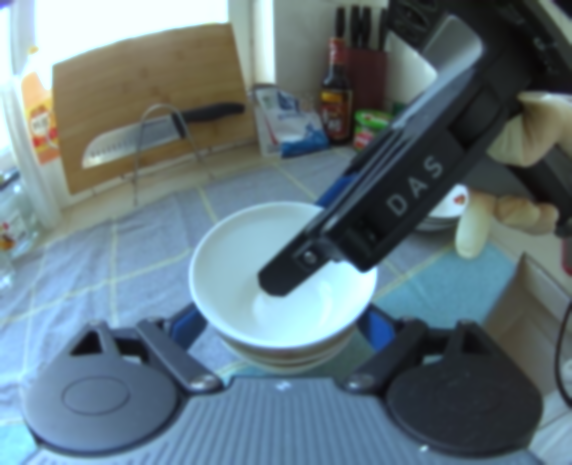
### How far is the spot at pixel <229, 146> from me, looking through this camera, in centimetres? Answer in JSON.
{"result_cm": 55.4}

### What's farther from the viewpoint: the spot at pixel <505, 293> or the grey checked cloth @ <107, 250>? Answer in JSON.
{"result": "grey checked cloth @ <107, 250>"}

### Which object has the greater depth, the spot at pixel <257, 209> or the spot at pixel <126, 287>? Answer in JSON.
{"result": "spot at pixel <126, 287>"}

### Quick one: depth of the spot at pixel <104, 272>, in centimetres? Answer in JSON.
{"result_cm": 28.1}

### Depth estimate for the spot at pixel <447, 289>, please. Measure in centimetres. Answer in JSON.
{"result_cm": 25.4}

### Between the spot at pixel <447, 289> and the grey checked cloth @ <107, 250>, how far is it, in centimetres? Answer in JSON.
{"result_cm": 43.3}

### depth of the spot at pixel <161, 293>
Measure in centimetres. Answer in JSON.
{"result_cm": 26.1}

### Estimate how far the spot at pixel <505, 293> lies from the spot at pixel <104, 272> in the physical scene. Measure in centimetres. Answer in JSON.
{"result_cm": 50.3}

